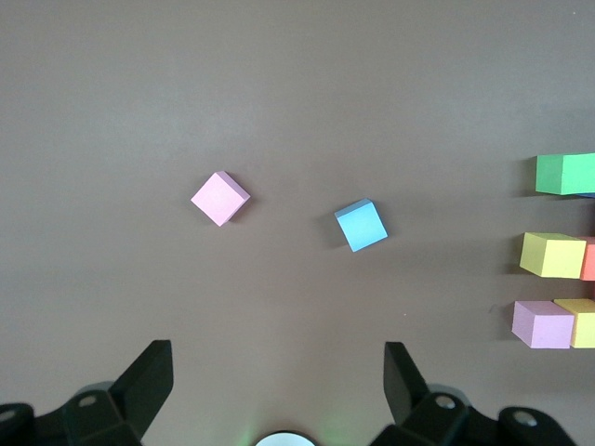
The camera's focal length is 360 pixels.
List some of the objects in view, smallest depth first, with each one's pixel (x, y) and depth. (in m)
green cube: [556, 174], 0.550 m
yellow cube: [544, 255], 0.559 m
blue cube: [360, 222], 0.560 m
pink cube: [220, 197], 0.565 m
pink cube: [540, 324], 0.583 m

